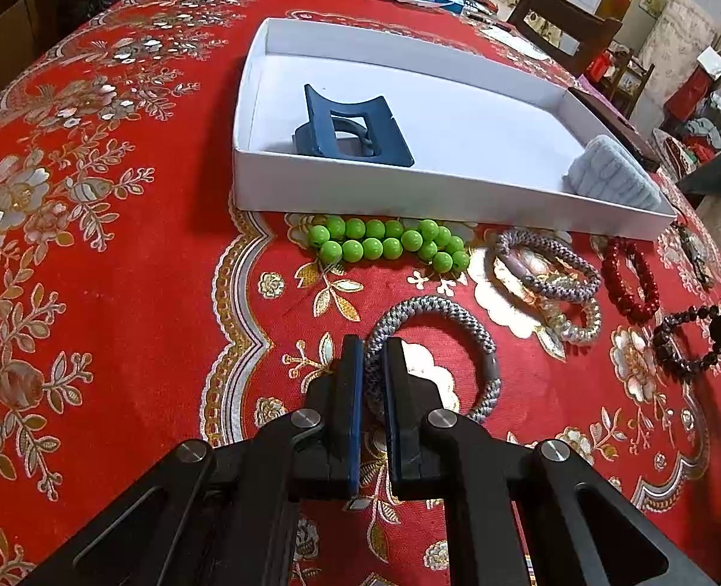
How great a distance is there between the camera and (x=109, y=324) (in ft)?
0.379

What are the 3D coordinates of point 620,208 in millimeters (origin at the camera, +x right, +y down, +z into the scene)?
(172, -52, 194)

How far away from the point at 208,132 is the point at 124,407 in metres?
0.158

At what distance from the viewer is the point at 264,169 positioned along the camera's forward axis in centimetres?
14.0

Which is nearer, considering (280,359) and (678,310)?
(280,359)

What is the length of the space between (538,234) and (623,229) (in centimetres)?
9.0

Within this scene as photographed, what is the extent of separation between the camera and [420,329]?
0.147 meters

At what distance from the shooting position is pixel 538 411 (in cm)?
13.7

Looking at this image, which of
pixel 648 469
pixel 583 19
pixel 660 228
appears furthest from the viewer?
pixel 583 19

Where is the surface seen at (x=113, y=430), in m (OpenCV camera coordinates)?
(-0.082, 0.048, 0.096)

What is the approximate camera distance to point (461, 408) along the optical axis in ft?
0.431

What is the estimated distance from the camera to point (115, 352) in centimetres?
11.1

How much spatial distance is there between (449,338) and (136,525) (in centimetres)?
12.8

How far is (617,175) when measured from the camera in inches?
8.10

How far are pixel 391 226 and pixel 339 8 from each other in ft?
1.479

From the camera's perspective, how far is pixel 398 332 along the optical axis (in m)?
0.144

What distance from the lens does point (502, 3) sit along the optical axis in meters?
2.017

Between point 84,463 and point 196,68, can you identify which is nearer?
point 84,463

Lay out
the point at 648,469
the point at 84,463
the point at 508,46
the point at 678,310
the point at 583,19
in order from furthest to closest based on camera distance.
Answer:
the point at 583,19, the point at 508,46, the point at 678,310, the point at 648,469, the point at 84,463

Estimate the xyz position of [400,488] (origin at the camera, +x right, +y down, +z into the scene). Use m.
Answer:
(0.008, 0.041, 0.069)

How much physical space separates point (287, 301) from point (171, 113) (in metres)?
0.157

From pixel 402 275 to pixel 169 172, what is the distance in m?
0.128

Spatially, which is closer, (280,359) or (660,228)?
(280,359)
